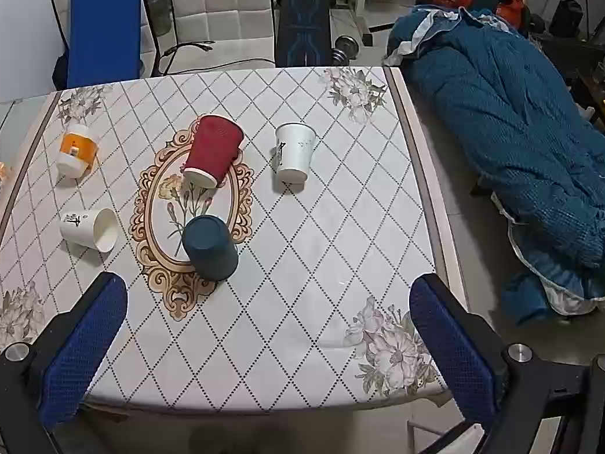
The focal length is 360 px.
Prompt: From the camera's view, which side of the orange-banded cup @ [77, 148] should I push, right or left, to slide it toward the white cup @ [294, 153]?
Response: Left.

Prompt: Suppose the arm on whichever side of the frame is closer handles the orange-banded cup @ [77, 148]. Is that the right-side arm?
Response: No.

